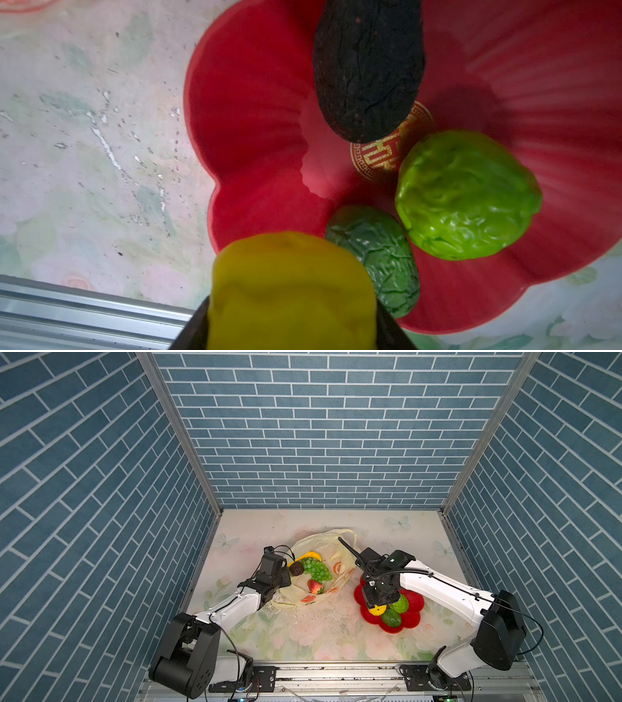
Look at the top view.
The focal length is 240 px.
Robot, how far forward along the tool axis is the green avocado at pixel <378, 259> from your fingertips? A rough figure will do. Approximately 5 centimeters.
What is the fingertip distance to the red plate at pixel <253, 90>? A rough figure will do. Approximately 10 centimeters.
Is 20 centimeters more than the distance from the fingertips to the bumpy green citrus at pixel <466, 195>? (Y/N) Y.
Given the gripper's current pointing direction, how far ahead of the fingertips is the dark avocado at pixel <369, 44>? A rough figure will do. Approximately 5 centimeters.
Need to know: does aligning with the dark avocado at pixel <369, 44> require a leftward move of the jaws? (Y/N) N.
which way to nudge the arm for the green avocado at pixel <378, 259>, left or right Right.
